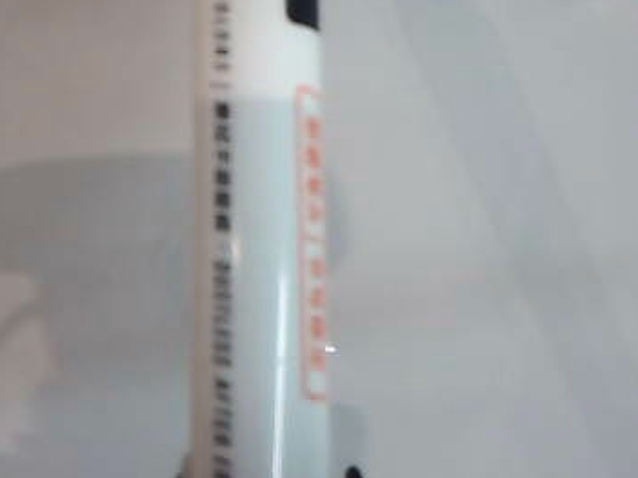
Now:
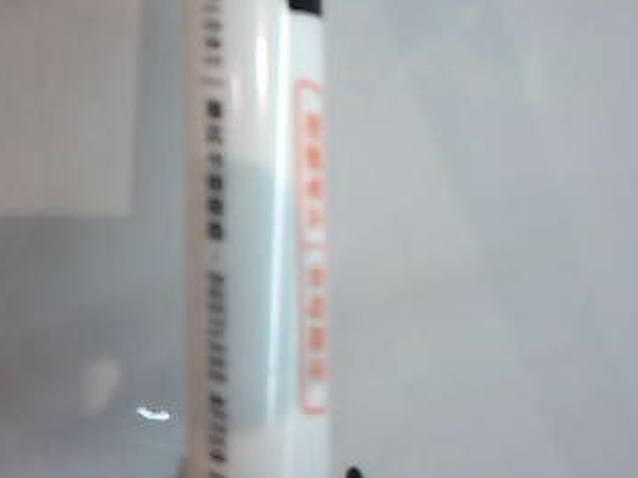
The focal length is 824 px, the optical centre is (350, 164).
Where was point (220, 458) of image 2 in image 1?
moved
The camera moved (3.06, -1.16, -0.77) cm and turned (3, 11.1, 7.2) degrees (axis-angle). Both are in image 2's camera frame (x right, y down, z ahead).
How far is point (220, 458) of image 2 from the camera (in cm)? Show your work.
In image 1: it moved, so can't triangulate
Depth by eye ~ 8.7 cm
